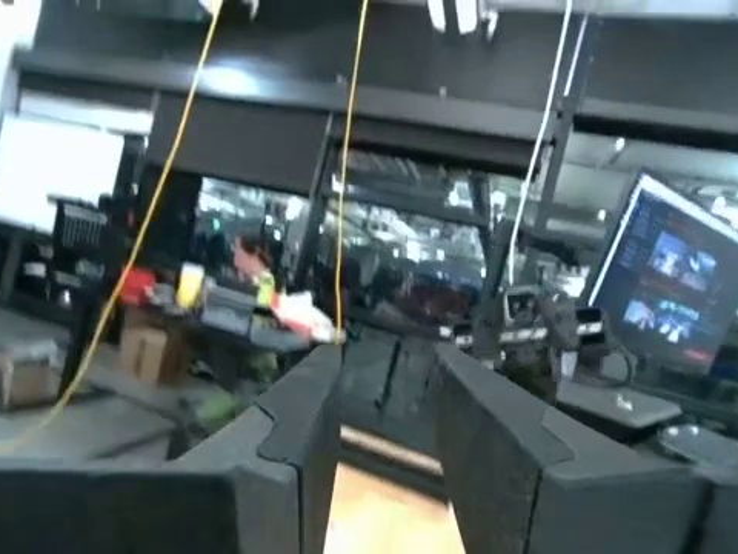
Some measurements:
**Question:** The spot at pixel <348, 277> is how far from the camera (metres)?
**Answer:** 4.28 m

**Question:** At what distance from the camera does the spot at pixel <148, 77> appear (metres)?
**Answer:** 4.31 m

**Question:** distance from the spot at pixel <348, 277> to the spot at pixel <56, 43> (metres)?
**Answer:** 3.58 m

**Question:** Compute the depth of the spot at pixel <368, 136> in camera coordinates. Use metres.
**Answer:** 3.85 m

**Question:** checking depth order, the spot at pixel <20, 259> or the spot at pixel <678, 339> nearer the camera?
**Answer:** the spot at pixel <678, 339>

